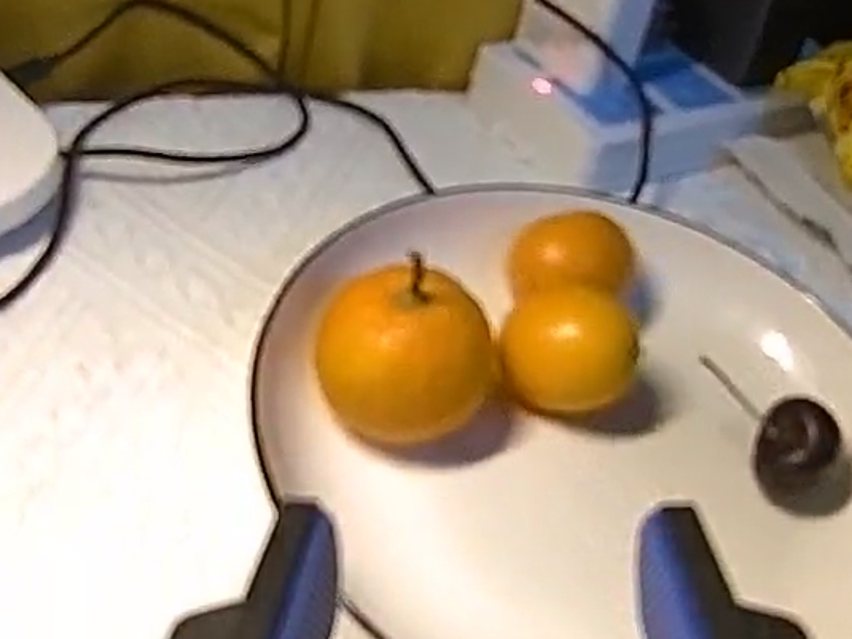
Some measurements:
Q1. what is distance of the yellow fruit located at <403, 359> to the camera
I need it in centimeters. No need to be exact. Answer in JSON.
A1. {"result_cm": 22}

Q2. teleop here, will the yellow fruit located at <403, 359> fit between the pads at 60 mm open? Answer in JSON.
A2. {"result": true}

